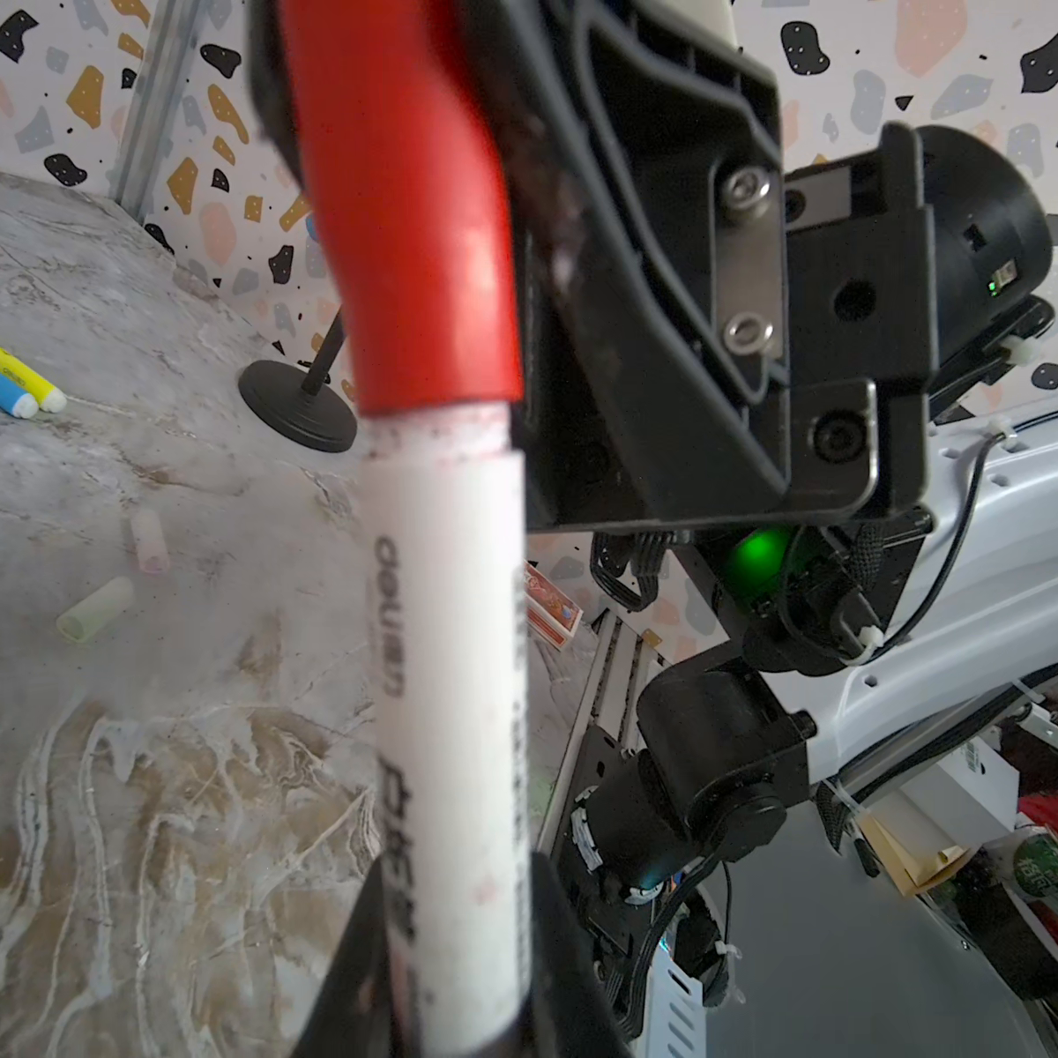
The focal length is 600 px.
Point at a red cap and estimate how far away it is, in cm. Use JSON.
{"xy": [396, 141], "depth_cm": 4.5}
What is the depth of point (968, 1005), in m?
0.536
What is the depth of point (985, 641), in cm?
29.3
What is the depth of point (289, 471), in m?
0.490
